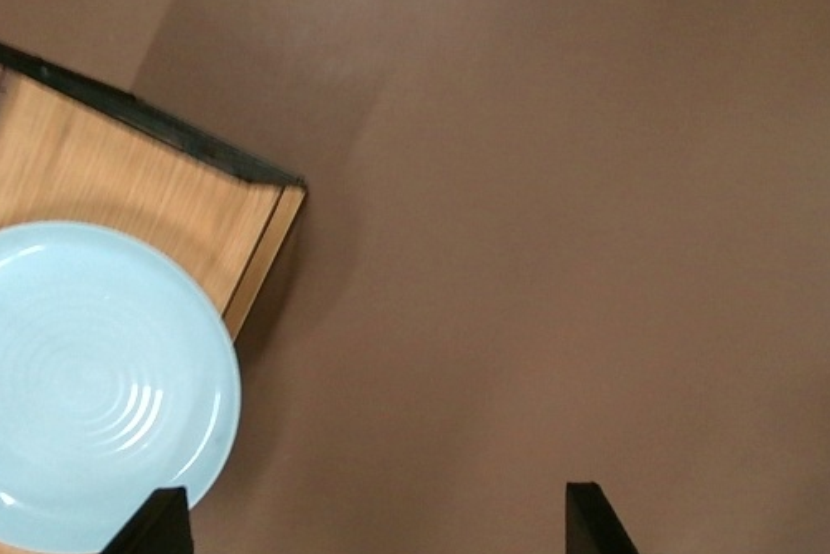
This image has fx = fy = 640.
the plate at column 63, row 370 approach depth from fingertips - 18.6 centimetres.
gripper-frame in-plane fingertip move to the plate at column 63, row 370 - 18.3 centimetres to the left, 2.2 centimetres down.
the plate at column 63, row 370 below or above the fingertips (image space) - Above.
